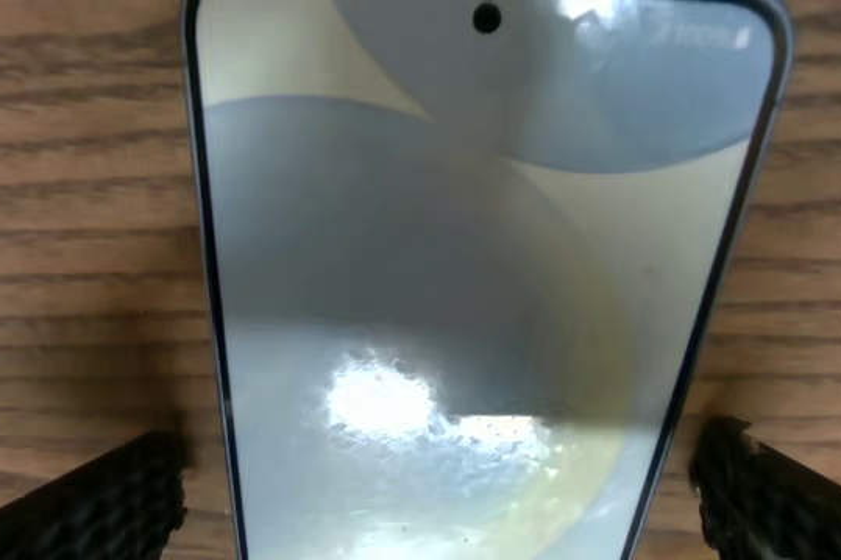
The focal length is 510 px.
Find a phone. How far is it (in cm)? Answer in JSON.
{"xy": [478, 156], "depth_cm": 7.1}
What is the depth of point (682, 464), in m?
0.097
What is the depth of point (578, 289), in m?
0.079
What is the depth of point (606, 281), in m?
0.078
